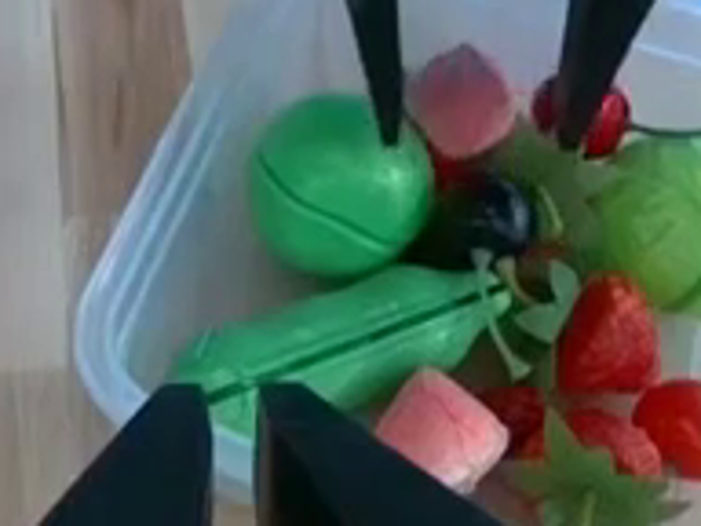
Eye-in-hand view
Input: Give me the range from the camera to pixel <403, 429>. Round it.
Output: roughly 32 cm
Input: Distance from pixel <618, 516> to pixel <89, 118>? Round it.
Output: roughly 21 cm
Input: Can you tell if pixel <542, 279> is more than 80 cm away from the camera? Write 1 for yes and 0 for no.
Output: 0
